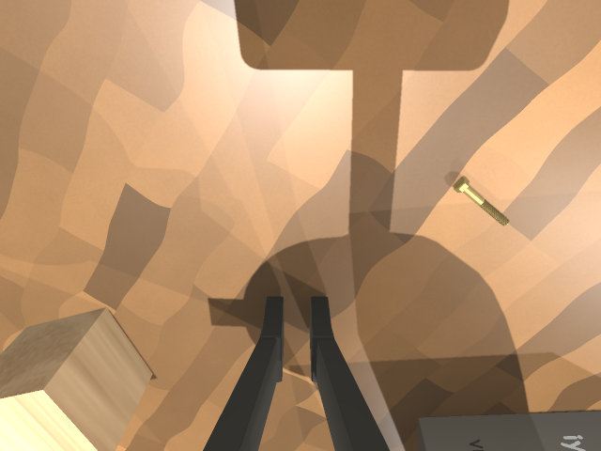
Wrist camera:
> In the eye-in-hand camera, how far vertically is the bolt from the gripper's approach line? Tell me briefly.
Approximately 2.2 in up.
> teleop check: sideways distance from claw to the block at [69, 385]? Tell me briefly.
Roughly 3.3 in left for the block at [69, 385].
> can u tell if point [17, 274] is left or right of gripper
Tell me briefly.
From what I can see, left.
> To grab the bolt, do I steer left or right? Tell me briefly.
Confirmed: right.
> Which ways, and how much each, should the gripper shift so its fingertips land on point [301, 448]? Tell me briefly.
The move is 0.1 in right, 3.7 in down and 0.2 in forward.
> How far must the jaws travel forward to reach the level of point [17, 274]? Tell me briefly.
About 0.3 in.
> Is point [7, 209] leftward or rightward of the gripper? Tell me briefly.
The answer is left.
